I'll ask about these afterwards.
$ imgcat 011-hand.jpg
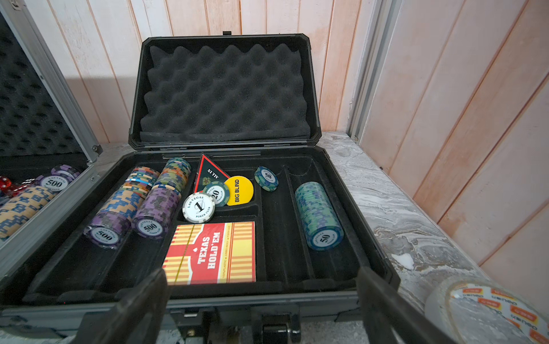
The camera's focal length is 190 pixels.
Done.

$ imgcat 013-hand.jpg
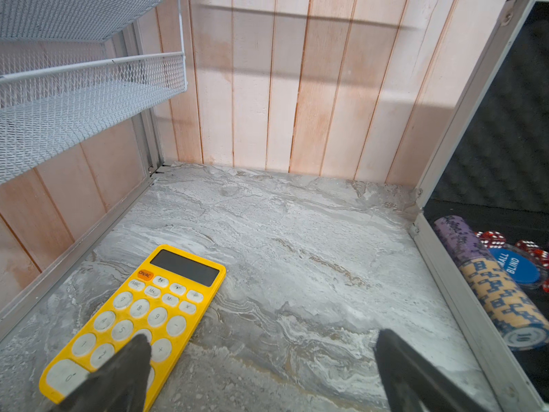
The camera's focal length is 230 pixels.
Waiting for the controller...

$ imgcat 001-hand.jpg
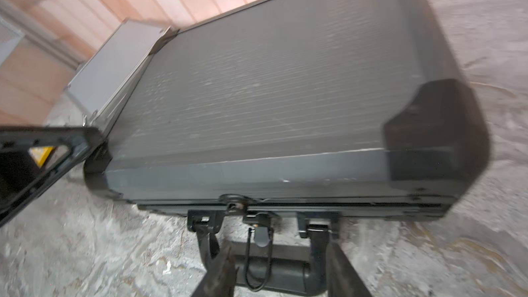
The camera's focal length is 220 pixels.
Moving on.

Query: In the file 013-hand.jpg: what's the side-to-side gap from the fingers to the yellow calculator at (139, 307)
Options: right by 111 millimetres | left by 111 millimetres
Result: left by 111 millimetres
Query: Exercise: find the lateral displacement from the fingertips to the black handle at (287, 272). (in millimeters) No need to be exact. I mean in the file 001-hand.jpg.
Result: Right by 4 millimetres
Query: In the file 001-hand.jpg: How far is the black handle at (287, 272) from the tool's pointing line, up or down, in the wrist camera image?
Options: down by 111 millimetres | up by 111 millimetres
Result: down by 111 millimetres
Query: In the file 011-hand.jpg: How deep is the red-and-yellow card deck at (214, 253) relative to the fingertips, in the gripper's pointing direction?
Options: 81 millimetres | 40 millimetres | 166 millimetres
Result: 81 millimetres
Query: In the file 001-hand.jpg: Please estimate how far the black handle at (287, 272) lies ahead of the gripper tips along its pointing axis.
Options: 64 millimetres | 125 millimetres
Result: 64 millimetres
